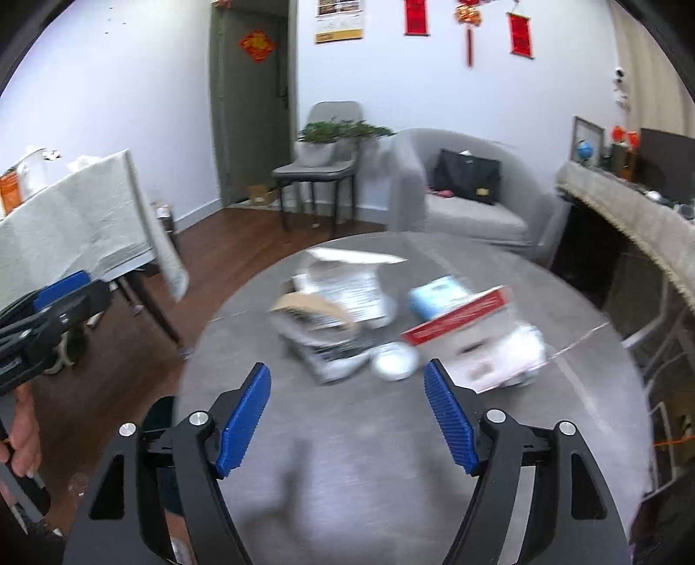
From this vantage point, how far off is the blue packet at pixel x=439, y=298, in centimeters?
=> Approximately 23.9 cm.
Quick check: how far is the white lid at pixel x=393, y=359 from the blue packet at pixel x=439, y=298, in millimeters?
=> I get 79 mm.
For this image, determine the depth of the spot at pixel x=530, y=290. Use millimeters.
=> The spot at pixel x=530, y=290 sits about 284 mm away.
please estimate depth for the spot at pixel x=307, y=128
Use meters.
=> It's about 1.188 m away.
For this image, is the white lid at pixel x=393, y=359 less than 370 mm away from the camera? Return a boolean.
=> True
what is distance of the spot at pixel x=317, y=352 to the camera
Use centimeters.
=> I'd say 18.9 cm.
